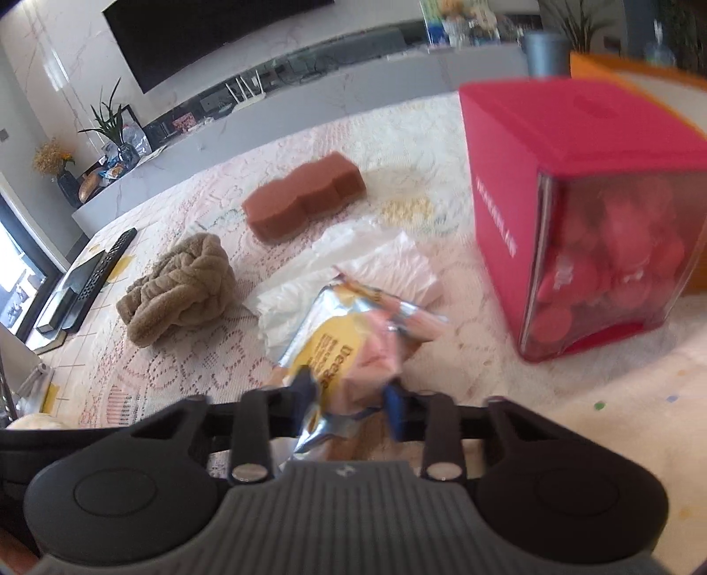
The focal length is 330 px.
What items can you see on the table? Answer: There is a shiny wrapped packet, a crumpled white tissue, a reddish-brown block, a fuzzy brown cloth loop, a black remote and a pinkish-red box with a clear front.
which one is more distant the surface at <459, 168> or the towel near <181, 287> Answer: the surface at <459, 168>
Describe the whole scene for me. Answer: A black gripper reaches toward a shiny packet on a table with a lace-patterned cover. Other small items are spread around it, with a large pinkish-red box on the right. Behind the table is a long pale marble-look ledge with plants and other things on it.
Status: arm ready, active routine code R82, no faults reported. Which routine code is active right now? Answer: The active routine code is R82.
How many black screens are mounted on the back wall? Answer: There is one black screen on the back wall.
